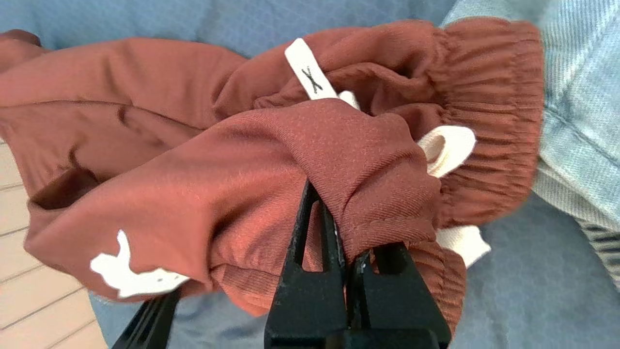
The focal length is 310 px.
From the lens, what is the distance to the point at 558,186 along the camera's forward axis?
0.124 meters

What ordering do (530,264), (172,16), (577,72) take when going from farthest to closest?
(172,16) → (530,264) → (577,72)

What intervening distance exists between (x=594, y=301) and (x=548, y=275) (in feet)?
0.076

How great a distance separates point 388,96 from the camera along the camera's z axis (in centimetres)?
14.7

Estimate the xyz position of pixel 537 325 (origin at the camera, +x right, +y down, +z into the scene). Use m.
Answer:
(0.129, 0.086, 0.177)

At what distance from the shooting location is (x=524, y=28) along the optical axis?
0.115 meters

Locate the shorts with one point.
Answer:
(242, 160)

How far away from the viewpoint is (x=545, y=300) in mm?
172

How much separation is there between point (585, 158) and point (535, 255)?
0.078 meters

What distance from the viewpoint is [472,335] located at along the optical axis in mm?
194

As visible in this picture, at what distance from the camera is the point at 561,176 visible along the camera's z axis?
0.393 ft

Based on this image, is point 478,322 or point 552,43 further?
point 478,322

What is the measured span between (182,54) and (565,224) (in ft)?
0.857

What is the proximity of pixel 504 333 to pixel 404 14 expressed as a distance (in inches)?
7.81

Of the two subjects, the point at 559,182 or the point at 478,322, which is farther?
the point at 478,322

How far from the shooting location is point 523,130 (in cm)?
11.8

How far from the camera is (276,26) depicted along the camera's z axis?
0.218 m

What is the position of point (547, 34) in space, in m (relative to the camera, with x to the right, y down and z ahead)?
(0.091, -0.055, 0.119)

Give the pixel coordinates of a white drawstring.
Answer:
[446, 148]
